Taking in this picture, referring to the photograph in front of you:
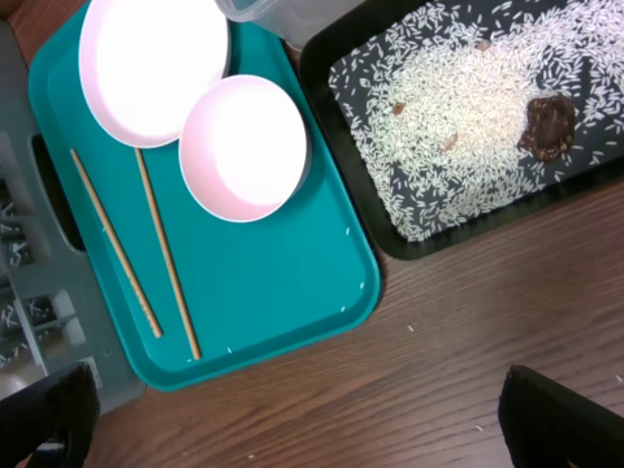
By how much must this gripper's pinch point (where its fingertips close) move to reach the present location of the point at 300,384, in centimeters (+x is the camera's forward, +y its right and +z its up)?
(30.8, -0.7, -10.9)

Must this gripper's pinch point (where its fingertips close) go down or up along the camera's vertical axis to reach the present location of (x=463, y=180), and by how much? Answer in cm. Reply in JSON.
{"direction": "up", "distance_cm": 7.6}

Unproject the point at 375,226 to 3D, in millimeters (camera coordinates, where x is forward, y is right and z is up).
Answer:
(356, 52, 6)

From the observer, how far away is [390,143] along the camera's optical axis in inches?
13.58

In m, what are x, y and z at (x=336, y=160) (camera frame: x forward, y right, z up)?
(0.364, 0.020, 0.063)

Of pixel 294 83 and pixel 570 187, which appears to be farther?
pixel 294 83

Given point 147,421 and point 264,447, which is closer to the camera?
point 264,447

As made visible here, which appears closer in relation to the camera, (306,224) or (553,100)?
(553,100)

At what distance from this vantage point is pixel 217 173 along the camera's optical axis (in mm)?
381

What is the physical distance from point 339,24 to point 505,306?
250mm

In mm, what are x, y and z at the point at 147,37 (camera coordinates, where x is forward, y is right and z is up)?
(419, -167, 200)

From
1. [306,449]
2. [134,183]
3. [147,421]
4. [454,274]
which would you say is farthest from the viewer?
[147,421]

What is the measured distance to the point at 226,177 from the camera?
38.2cm

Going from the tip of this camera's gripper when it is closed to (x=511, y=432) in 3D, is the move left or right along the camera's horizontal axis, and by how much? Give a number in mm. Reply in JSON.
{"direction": "right", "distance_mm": 47}

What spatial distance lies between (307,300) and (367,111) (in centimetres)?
17.4

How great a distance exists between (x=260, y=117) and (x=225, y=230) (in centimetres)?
11.5

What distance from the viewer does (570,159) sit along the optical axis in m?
0.302

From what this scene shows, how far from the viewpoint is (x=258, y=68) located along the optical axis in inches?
15.02

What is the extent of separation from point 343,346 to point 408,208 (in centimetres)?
13.7

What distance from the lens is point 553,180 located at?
12.08 inches

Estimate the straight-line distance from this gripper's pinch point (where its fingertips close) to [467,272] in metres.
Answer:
0.273

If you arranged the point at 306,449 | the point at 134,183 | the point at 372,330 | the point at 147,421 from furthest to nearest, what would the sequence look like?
1. the point at 147,421
2. the point at 134,183
3. the point at 306,449
4. the point at 372,330

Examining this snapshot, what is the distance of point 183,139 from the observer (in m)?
0.362

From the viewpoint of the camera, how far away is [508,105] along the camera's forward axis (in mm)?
311

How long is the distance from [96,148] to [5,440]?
0.457 m

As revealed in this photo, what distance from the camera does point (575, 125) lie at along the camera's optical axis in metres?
0.298

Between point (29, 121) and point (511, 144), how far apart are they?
49.8 cm
